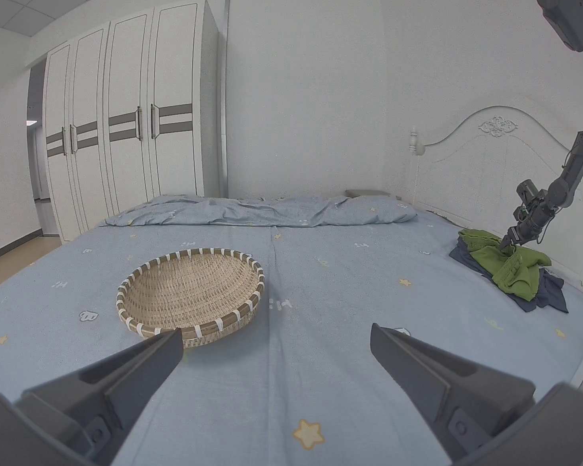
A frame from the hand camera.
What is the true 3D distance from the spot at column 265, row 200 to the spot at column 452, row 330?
1050 mm.
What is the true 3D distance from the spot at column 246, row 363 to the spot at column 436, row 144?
1546 mm.
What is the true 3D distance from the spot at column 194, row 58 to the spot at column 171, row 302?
1491 mm.
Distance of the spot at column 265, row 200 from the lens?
1182 mm.
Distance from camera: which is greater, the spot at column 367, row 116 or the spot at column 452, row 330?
The spot at column 367, row 116.
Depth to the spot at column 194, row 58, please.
1004 mm.
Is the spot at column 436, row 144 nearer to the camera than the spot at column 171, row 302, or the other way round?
The spot at column 171, row 302.
